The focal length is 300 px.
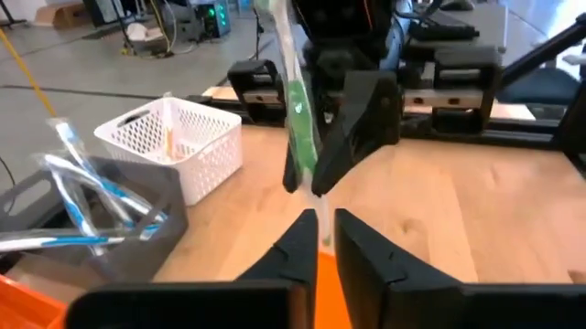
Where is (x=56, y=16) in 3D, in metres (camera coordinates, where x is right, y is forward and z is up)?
(-4.081, 5.011, 2.574)

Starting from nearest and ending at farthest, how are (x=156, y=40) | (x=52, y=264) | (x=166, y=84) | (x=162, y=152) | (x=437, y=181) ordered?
(x=52, y=264)
(x=437, y=181)
(x=162, y=152)
(x=166, y=84)
(x=156, y=40)

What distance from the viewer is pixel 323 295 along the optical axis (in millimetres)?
307

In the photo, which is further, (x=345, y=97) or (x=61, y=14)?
(x=61, y=14)

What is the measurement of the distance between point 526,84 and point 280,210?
1.837 m

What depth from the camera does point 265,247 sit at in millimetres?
364

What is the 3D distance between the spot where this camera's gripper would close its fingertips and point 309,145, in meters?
0.058

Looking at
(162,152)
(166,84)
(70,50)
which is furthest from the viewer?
(70,50)

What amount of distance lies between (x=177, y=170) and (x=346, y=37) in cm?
26.0

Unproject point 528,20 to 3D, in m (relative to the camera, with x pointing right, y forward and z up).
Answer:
(2.783, 3.500, 1.756)

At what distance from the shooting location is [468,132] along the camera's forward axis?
19.0cm

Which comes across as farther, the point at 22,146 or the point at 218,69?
the point at 218,69

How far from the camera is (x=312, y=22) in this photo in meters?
0.195

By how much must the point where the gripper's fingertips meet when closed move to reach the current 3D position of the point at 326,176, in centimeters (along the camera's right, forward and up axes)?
(0.7, 5.3, 1.4)

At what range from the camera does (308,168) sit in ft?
0.535

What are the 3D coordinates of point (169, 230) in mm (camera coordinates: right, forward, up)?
(-149, 351, -75)

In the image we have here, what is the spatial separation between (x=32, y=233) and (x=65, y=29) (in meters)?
6.597

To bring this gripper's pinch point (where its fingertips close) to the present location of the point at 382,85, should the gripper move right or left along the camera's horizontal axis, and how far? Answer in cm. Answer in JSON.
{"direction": "right", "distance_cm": 4.0}

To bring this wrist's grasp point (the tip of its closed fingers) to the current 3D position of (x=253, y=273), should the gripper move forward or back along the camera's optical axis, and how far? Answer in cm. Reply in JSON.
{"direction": "back", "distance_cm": 4.8}

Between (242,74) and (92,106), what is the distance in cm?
314.0

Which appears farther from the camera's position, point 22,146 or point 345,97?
point 22,146

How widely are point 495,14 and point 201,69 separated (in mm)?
2983

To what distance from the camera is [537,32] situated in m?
3.148

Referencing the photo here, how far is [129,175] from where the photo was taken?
0.391 meters

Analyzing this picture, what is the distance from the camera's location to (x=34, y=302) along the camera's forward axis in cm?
26.6

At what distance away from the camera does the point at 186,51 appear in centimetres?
392.8

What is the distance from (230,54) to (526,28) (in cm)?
342.8
